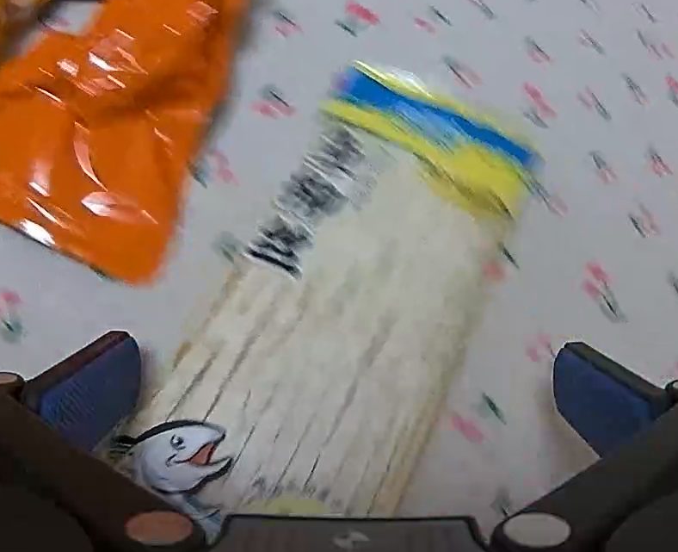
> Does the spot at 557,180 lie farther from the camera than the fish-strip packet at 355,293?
yes
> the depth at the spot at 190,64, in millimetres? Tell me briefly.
Relative to the camera, the spot at 190,64 sits at a depth of 176 mm.
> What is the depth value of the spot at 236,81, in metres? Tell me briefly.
In camera coordinates, the spot at 236,81 has a depth of 0.200 m.
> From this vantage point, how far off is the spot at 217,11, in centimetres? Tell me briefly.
The spot at 217,11 lies at roughly 18.3 cm from the camera.
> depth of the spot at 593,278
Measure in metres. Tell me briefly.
The spot at 593,278 appears at a camera distance of 0.195 m.
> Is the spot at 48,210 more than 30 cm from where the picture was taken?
no
